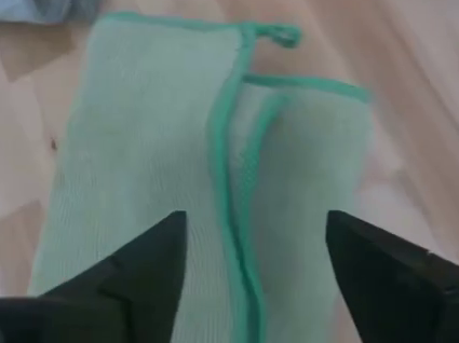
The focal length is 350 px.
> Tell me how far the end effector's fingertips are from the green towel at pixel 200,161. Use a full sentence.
The green towel at pixel 200,161 is located 6.9 centimetres from the end effector's fingertips.
